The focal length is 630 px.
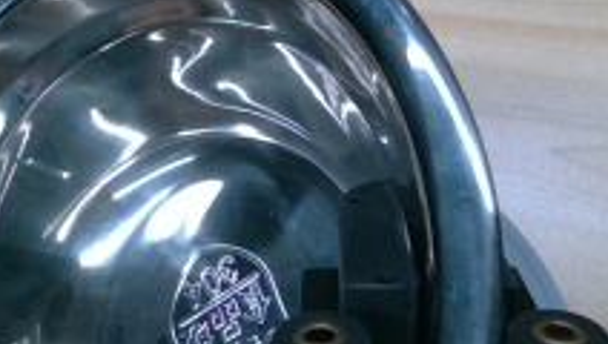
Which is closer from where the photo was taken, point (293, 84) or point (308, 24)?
point (308, 24)

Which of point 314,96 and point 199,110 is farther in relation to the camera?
point 199,110

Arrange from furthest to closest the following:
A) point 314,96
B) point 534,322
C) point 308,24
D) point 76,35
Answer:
point 76,35 → point 314,96 → point 308,24 → point 534,322

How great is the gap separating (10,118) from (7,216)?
0.03 m

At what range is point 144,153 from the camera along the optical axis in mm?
174

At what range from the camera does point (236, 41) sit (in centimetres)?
15.1

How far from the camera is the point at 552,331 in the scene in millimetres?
73

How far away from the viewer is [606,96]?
0.648 ft

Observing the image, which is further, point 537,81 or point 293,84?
point 537,81

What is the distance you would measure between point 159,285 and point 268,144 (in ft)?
0.16

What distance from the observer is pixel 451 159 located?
0.255 feet

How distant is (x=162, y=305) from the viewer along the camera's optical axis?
16.7cm

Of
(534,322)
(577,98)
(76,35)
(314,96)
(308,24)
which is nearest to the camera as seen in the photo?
(534,322)

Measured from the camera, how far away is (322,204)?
0.479 feet

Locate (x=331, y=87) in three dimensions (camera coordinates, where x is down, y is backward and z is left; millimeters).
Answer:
(-18, -135, -6)

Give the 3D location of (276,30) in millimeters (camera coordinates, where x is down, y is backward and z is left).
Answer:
(-31, -140, 6)

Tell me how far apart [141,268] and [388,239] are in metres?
0.10

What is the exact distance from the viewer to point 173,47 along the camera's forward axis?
16.2 cm

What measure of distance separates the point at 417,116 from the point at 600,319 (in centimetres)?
12.6

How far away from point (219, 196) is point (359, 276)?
94 millimetres

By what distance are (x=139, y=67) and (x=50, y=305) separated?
68 millimetres

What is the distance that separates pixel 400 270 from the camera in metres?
0.08

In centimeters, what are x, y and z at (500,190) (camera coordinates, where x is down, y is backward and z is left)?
(0.6, -19.1, -6.2)
